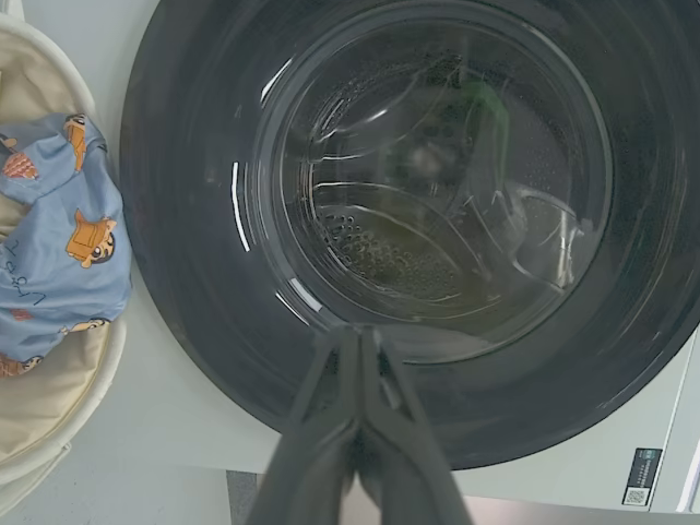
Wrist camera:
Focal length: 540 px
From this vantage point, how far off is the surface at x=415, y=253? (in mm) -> Estimated at 499 mm.
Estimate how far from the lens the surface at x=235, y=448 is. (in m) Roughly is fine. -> The surface at x=235, y=448 sits about 0.57 m away.
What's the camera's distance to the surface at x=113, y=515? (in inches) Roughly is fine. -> Close to 35 in.
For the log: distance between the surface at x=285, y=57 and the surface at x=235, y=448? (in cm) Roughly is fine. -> That's roughly 39 cm.
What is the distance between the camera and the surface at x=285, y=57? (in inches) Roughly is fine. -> 18 in from the camera.
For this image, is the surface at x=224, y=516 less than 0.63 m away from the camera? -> No.
